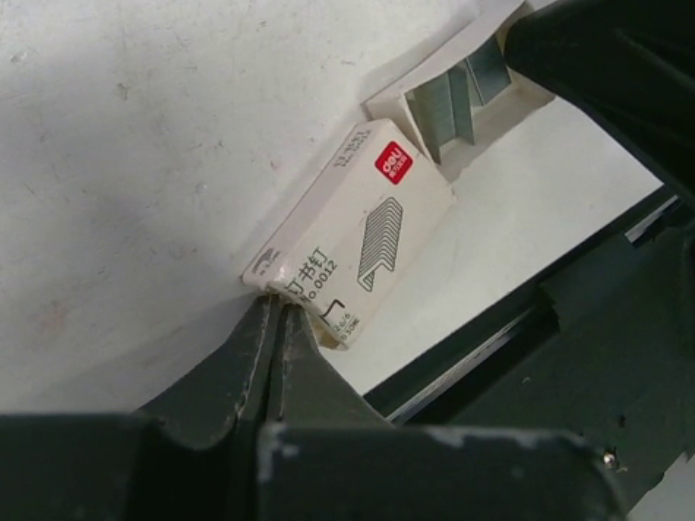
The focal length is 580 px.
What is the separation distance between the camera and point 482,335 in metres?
0.21

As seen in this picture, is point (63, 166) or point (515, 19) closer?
point (63, 166)

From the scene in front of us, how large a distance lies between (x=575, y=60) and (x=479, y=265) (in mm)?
73

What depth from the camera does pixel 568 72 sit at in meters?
0.15

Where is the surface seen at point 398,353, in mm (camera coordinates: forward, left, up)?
(183, -16, -29)

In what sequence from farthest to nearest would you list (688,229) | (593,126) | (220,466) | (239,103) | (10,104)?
(688,229) > (593,126) > (239,103) > (10,104) > (220,466)

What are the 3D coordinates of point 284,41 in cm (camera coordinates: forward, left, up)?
(13.7, 1.5, 5.3)

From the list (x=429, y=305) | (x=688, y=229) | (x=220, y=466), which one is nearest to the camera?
(x=220, y=466)

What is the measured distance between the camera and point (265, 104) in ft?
0.45

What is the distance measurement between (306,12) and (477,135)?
0.203 feet

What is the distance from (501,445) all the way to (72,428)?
0.081ft

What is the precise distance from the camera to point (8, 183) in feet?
0.36

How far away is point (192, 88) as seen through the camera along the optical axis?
127 mm

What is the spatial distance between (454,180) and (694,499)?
290mm

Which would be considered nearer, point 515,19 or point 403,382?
point 515,19

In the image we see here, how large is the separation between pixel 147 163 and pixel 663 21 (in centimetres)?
11.5

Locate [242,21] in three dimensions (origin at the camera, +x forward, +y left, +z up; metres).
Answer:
(0.130, 0.024, 0.055)

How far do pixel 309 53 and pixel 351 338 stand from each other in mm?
72

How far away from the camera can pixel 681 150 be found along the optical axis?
137 mm

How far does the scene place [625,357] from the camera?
0.875ft

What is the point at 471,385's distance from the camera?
216mm

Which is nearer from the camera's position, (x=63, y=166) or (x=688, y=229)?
(x=63, y=166)

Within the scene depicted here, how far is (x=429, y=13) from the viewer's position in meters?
0.16
